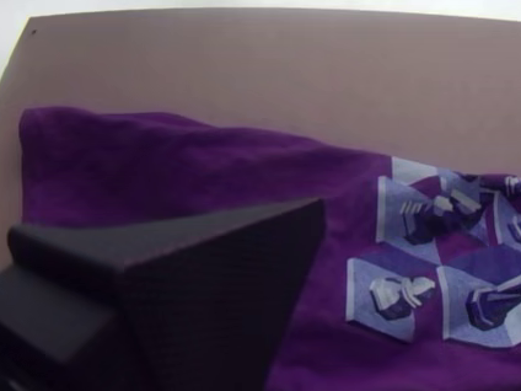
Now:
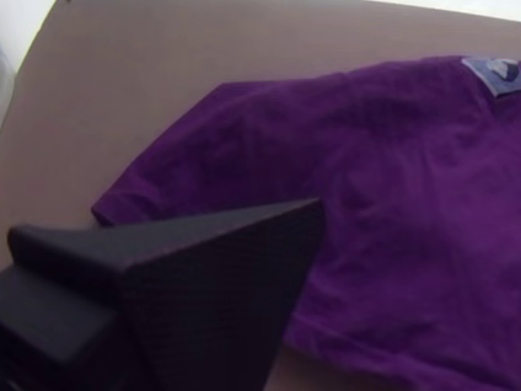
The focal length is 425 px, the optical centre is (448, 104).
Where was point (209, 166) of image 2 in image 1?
[180, 196]
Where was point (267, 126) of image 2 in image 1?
[235, 150]
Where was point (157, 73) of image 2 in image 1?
[126, 101]
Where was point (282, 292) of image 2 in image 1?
on the gripper
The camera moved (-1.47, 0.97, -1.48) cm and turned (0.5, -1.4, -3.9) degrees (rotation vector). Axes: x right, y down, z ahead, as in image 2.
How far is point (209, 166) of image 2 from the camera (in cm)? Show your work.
Same point in image 1: (180, 196)
Lens distortion: too large to triangulate
Depth ≈ 27.3 cm
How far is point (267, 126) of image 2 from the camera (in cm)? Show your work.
Same point in image 1: (235, 150)
Lens distortion: too large to triangulate
Depth ≈ 30.4 cm
